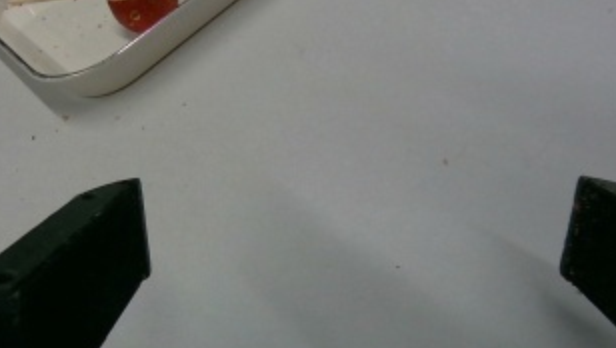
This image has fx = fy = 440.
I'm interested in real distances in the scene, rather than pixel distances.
Straight-line distance, the spot at pixel (x=577, y=329) to the spot at pixel (x=87, y=227): 10.5 cm.
The spot at pixel (x=431, y=125) and the spot at pixel (x=569, y=271) sit about 6.2 cm from each other.
Between the spot at pixel (x=569, y=271) and the spot at pixel (x=87, y=227), the nearer to the camera turns out to be the spot at pixel (x=87, y=227).
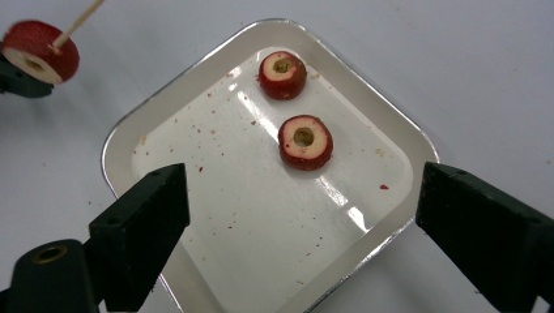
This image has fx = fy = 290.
Straight-line distance, the spot at pixel (x=524, y=131) to the spot at pixel (x=73, y=164): 27.8 cm.
The spot at pixel (x=474, y=82) and the spot at pixel (x=519, y=42) sit about 4.0 cm from each other.
Between the spot at pixel (x=45, y=164) and the spot at pixel (x=524, y=131), the nearer to the camera turns out to be the spot at pixel (x=524, y=131).
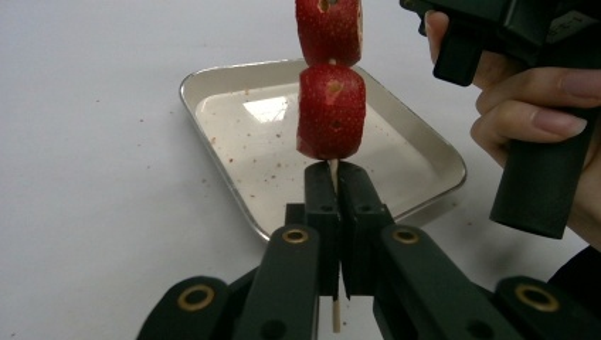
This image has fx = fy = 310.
Straight-line distance, the spot at pixel (x=571, y=155) to the spot at pixel (x=457, y=223): 8.3 cm.
The spot at pixel (x=458, y=109) and the spot at pixel (x=321, y=143) sit about 25.4 cm from each other.
Between the spot at pixel (x=321, y=143) and the spot at pixel (x=47, y=289), the nearer to the camera turns out to be the spot at pixel (x=321, y=143).
